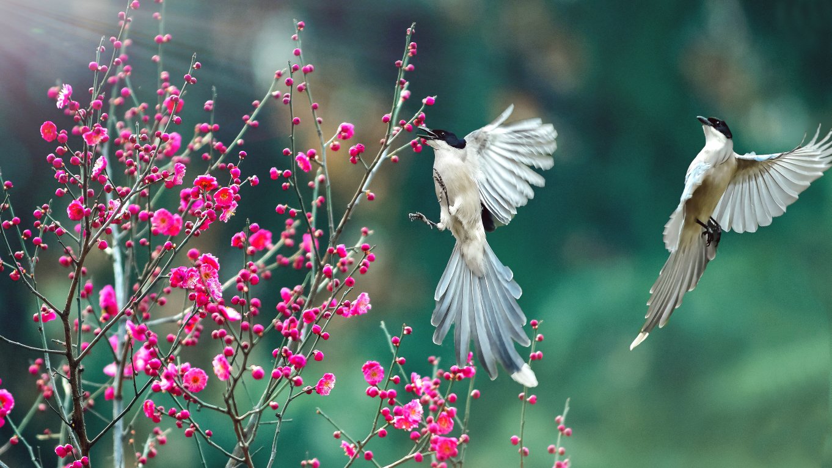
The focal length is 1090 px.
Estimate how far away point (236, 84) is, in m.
1.603
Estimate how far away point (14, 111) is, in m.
1.523
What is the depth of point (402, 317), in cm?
161.7
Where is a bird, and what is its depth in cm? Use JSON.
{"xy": [474, 212], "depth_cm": 123.7}
